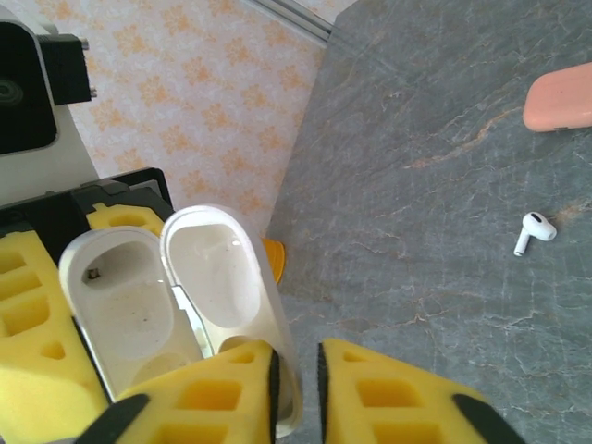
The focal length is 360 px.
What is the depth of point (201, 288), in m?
0.09
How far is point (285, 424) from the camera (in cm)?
8.7
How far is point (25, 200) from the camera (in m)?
0.13
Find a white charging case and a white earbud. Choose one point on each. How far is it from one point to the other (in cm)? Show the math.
White charging case: pixel (161, 305), depth ≈ 10.0 cm
White earbud: pixel (537, 227), depth ≈ 25.0 cm
Offset across the image ≈ 20.6 cm
Depth offset = 25.0 - 10.0 = 15.0 cm
Straight-line distance = √(offset across the image² + depth offset²) = √(20.6² + 15.0²) = 25.5 cm
